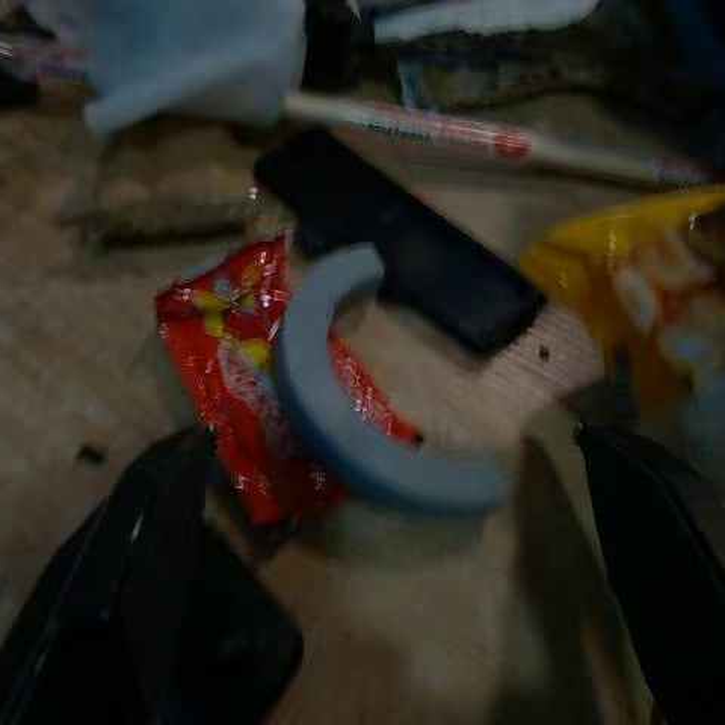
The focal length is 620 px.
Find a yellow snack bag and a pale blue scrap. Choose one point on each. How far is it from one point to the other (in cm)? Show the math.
Yellow snack bag: pixel (689, 295), depth ≈ 12.7 cm
Pale blue scrap: pixel (177, 53), depth ≈ 18.5 cm
Gap across the image ≈ 14.6 cm
Depth gap = 18.5 - 12.7 = 5.8 cm
Distance = √(gap across the image² + depth gap²) = √(14.6² + 5.8²) = 15.7 cm
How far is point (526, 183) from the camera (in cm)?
21.4
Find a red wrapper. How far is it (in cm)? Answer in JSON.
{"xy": [251, 381], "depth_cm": 15.0}
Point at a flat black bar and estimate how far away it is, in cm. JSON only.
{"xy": [396, 251], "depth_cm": 18.4}
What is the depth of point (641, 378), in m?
0.135
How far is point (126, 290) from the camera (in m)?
0.174
